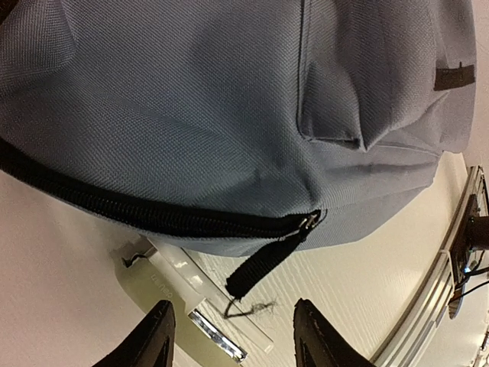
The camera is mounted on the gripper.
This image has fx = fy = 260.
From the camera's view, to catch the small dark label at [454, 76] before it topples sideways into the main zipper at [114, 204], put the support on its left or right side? left
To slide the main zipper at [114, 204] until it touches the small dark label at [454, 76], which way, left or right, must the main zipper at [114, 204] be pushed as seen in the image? right
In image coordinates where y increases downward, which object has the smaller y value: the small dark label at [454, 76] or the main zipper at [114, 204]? the small dark label
